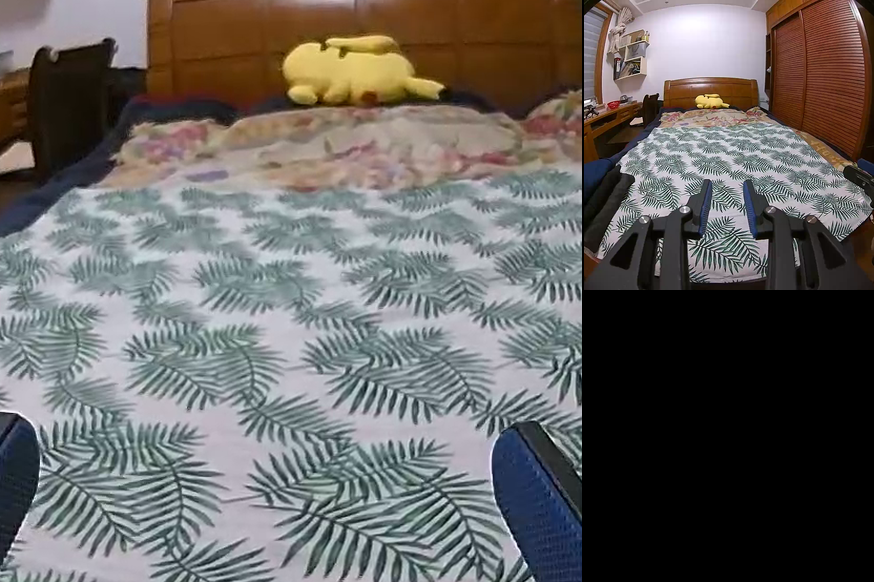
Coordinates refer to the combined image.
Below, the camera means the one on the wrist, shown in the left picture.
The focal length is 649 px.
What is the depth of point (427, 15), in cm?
191.4
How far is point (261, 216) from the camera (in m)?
1.137
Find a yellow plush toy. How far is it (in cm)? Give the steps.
Position in the image: (356, 69)
Edges: (281, 75), (415, 67)
Apparent size = √((415 − 281)² + (75 − 67)²) = 134 px
True size ≈ 39.6 cm
Depth = focal length × true size / apparent size = 649 × 39.6 / 134 = 191.8 cm
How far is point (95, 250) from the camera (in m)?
1.018
